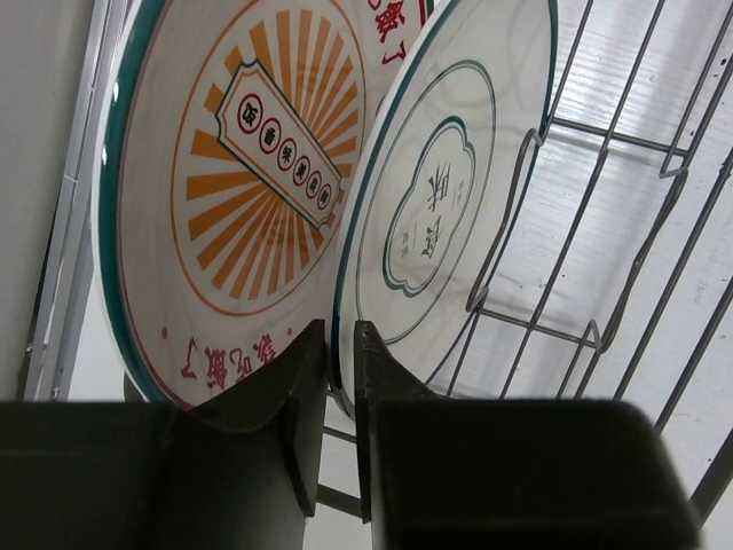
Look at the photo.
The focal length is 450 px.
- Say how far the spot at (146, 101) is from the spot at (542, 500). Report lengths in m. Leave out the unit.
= 0.101
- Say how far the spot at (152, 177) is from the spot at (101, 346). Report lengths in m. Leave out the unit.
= 0.294
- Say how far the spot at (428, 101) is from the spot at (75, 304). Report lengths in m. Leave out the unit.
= 0.324
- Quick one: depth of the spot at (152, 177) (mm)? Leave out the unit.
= 109
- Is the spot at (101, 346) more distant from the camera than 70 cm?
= no
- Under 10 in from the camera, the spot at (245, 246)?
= yes
